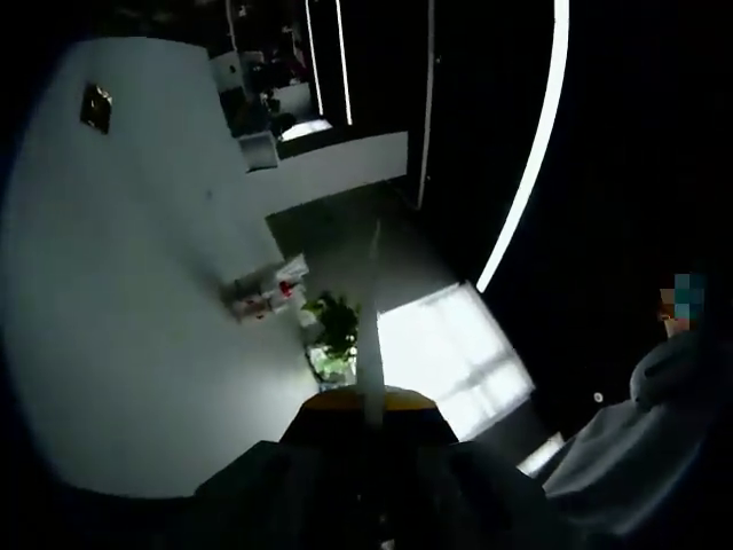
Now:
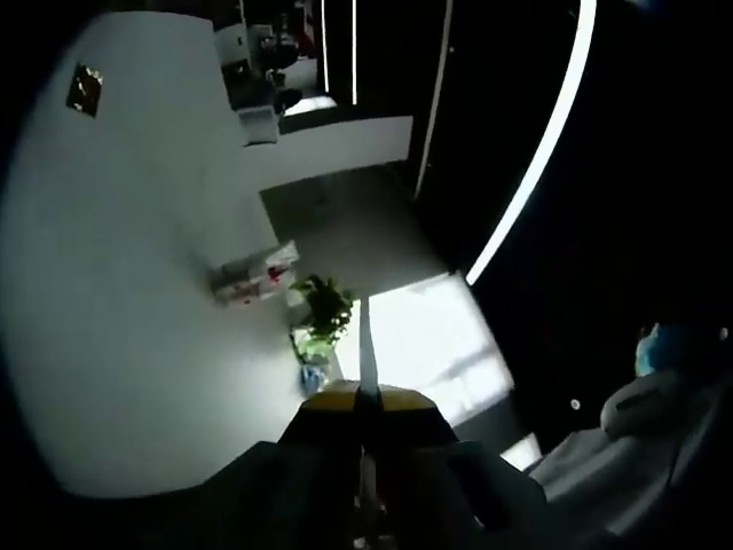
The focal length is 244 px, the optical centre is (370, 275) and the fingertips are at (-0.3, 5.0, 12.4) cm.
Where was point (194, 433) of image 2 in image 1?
[208, 442]
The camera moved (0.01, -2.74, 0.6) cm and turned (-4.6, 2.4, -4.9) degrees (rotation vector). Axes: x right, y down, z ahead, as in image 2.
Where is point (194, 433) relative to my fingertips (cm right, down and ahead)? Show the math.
Match in image 1: (208, 442)
Lens distortion: too large to triangulate
Depth by eye ~ 19.0 cm
Right of the camera ~ -21.8 cm
Down from the camera ~ 19.5 cm
From the fingertips = (right, down, depth) - fingertips = (-21.8, 19.5, 19.0) - (-0.3, 5.0, 12.4) = (-21.5, 14.5, 6.6) cm
If I closed now, would that point be between the fingertips? no
